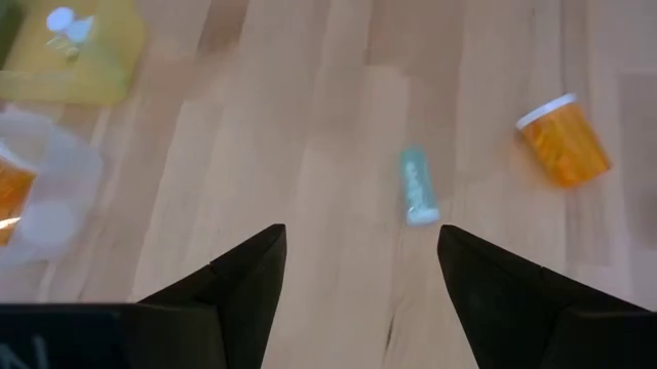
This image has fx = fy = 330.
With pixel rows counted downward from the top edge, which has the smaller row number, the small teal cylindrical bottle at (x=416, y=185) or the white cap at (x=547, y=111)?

the white cap

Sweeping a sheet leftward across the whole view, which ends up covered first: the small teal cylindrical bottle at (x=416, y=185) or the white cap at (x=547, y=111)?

the white cap

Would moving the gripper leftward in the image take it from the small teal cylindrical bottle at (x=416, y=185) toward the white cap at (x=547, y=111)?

no

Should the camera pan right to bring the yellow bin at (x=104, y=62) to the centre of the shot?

no

